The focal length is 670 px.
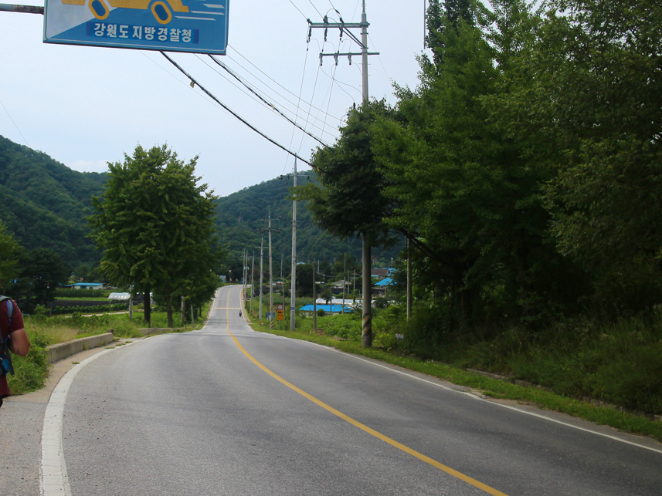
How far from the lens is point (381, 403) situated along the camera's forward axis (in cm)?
1090

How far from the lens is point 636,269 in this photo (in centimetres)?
1475

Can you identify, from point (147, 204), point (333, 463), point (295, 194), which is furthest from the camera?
point (147, 204)

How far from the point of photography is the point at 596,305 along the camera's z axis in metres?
17.1

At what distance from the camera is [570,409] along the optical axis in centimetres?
1170

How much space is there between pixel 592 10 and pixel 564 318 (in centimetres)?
814

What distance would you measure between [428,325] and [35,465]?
19.7m

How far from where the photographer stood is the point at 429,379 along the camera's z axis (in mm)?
15593

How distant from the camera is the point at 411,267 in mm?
27560

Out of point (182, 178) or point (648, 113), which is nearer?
point (648, 113)

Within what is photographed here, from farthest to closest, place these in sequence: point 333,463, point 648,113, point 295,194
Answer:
point 295,194 > point 648,113 > point 333,463

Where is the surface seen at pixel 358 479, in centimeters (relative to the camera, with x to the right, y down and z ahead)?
(25, 212, 620)

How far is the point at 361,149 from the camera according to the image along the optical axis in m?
23.8

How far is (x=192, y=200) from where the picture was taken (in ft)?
143

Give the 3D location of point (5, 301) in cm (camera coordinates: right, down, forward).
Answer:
(-236, 39, 470)

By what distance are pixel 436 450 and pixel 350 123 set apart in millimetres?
18263

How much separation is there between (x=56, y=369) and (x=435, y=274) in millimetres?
15737

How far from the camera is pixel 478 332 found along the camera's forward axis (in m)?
20.7

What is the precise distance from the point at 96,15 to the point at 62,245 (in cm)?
5920

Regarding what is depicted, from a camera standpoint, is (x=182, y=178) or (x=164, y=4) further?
(x=182, y=178)

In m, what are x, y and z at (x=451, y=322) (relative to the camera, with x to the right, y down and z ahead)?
(4.11, 2.58, 23.61)

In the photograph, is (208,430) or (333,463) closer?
(333,463)

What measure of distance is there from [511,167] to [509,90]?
6.13 ft
